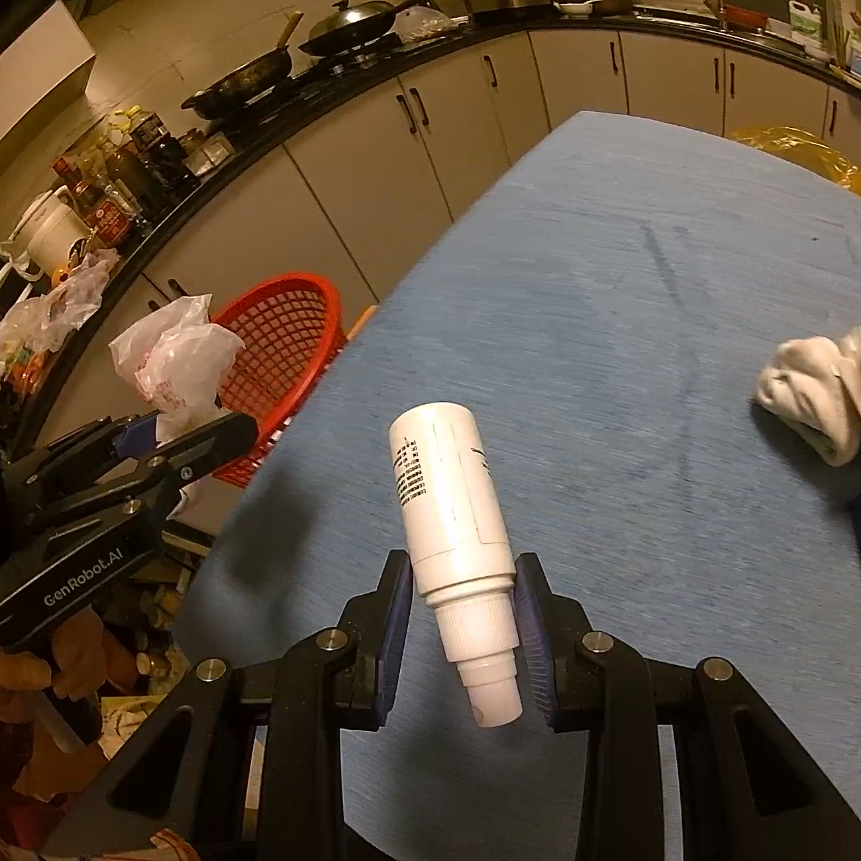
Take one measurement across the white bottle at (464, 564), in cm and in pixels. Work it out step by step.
True span ≈ 2.4 cm
Opposite edges: (415, 575), (512, 554)
Span in pixels = sqrt((512 - 415)^2 + (575 - 554)^2) = 99 px
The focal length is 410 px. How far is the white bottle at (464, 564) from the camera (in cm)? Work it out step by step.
Distance = focal length * true span / span in pixels = 410 * 2.4 / 99 = 9.9 cm
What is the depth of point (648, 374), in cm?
19.9
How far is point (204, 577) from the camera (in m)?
0.223
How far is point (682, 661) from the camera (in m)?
0.141
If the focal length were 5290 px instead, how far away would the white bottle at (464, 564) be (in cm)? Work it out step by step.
Distance = focal length * true span / span in pixels = 5290 * 2.4 / 99 = 128.2 cm
